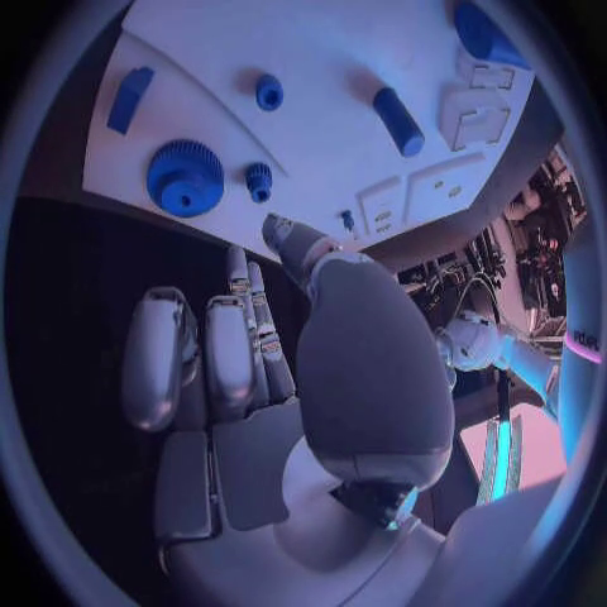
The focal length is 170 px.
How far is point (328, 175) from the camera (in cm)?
14.0
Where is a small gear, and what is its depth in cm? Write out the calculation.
Location: (259, 181)
Edges: (259, 163), (259, 202)
Span in pixels = 202 - 163 = 39 px
Real span ≈ 2.6 cm
Depth = focal length * real span / span in pixels = 170 * 2.6 / 39 = 11.3 cm
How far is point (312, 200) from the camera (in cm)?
17.2
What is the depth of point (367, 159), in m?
0.126
